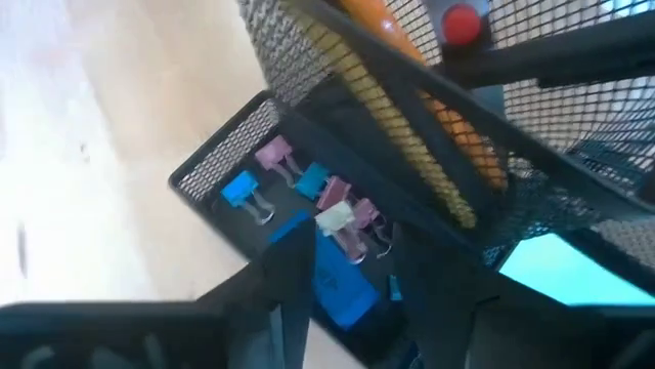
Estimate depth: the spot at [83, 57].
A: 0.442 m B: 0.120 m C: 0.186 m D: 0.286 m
C
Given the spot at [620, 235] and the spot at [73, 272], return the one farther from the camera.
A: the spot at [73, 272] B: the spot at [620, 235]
A
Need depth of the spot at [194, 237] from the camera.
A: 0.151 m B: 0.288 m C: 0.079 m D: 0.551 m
A
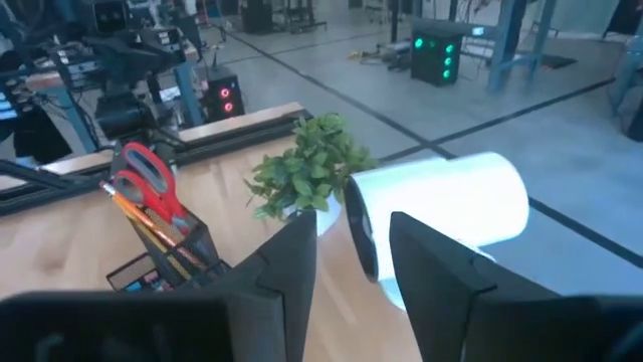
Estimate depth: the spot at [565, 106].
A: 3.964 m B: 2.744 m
B
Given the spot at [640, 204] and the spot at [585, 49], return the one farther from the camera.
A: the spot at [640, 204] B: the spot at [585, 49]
B
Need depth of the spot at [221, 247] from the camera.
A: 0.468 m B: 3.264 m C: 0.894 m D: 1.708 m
A
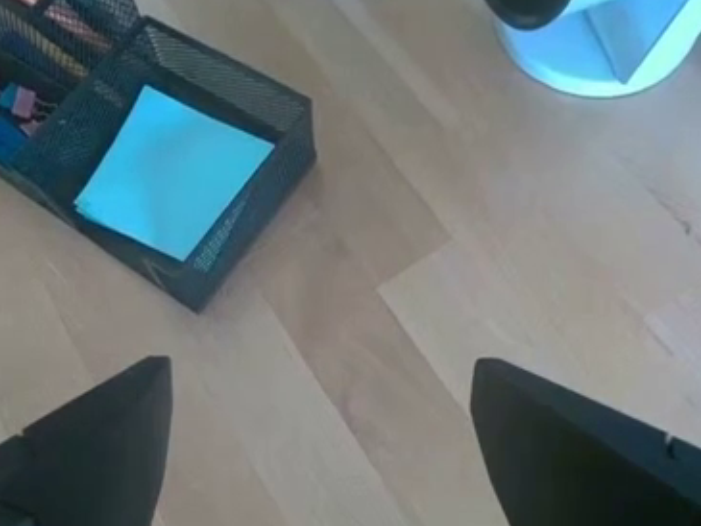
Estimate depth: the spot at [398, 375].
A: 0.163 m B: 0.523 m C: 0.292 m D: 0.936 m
C
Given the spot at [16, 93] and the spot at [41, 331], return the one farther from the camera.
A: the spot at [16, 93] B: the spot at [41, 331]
A
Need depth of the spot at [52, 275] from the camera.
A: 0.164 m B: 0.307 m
B
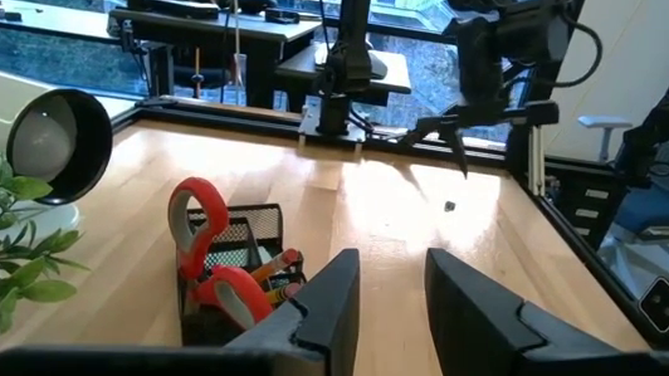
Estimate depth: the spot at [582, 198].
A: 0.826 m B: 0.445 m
A
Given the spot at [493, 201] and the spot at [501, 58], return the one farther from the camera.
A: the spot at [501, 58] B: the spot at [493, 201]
B
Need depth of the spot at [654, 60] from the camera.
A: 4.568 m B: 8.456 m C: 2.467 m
C
